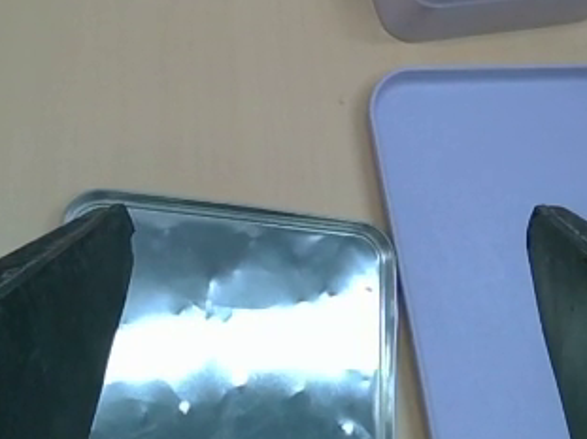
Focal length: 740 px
Tell me if the spot at (365, 259) is nearer to the camera than 30 cm. Reply YES or NO. NO
How far is the spot at (474, 383) away from the spot at (429, 10) in centimetres? Best guess: 22.9 cm.
Need depth of the spot at (321, 281) from the camera. [centimetres] 42.4 cm, roughly.
Let me know whether the spot at (367, 383) is farther from the camera than 20 cm. Reply YES or NO. YES
Estimate how far from the lens the spot at (429, 10) is. [centimetres] I'd estimate 45.5 cm.
Tell me the distance from the viewpoint to the spot at (474, 383). [centimetres] Close to 42.8 cm.
The spot at (367, 383) from the spot at (365, 259), distance in centimetres? Looks like 6.9 cm.
